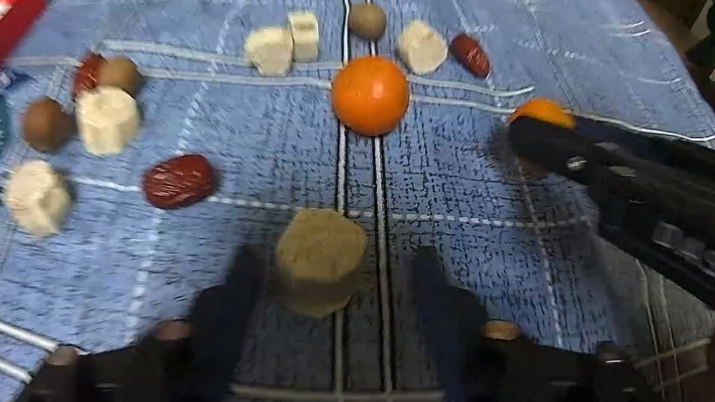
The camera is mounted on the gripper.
Poking the pale chunk seen at 321,257 so it drifts away from the red date seen at 179,181: left or right side, as the camera sees it?
A) right
B) left
=> B
Dragging the mouse pointer from the red date seen at 179,181 to the pale chunk seen at 321,257 in this image, which way would it move, right or left?
A) right
B) left
=> A
Reading the image line by line, starting at the top like a page of text, which of the red date seen at 179,181 or the pale chunk seen at 321,257 comes later?
A) the pale chunk
B) the red date
=> A
